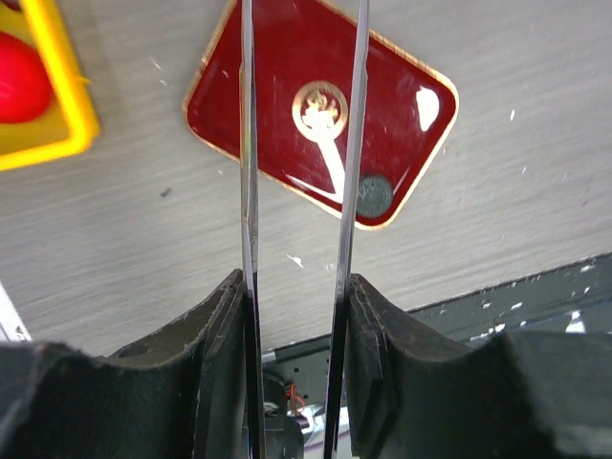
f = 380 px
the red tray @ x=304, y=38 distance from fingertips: 11.6 inches
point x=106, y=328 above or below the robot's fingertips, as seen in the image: below
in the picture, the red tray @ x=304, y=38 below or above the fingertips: above
